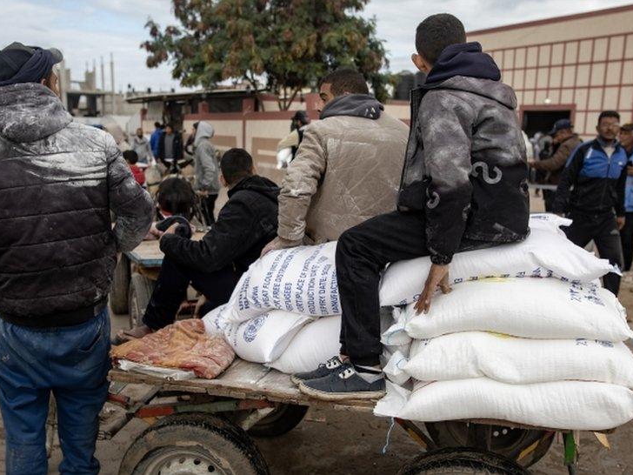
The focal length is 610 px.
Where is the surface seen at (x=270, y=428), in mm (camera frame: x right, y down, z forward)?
(-300, 1250, 4004)

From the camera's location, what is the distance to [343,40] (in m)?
14.7

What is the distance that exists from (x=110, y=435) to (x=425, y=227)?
1998 millimetres

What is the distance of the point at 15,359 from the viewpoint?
266 centimetres

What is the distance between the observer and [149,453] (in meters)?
2.73

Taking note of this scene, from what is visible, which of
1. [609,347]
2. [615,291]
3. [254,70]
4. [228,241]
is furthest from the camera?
[254,70]

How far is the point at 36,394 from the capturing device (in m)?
2.75

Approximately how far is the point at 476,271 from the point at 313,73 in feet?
42.5

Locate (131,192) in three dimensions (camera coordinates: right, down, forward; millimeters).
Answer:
(-834, -202, 2726)

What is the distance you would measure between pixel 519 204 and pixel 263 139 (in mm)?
13433

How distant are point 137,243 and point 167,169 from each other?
31.2 feet

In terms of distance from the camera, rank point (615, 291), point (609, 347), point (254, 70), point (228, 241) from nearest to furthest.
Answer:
1. point (609, 347)
2. point (228, 241)
3. point (615, 291)
4. point (254, 70)

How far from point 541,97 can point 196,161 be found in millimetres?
11429

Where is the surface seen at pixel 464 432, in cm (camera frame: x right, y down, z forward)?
(69, 91, 289)

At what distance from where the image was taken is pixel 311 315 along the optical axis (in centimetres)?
285

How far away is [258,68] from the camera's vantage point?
14.3 m

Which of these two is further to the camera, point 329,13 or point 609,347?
point 329,13

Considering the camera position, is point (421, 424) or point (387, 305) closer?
point (387, 305)

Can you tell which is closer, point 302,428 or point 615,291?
point 302,428

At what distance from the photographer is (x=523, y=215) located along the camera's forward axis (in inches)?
101

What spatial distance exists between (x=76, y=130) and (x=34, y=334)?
0.91m

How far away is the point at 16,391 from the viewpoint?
8.92 ft

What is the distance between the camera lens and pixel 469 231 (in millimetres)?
2539
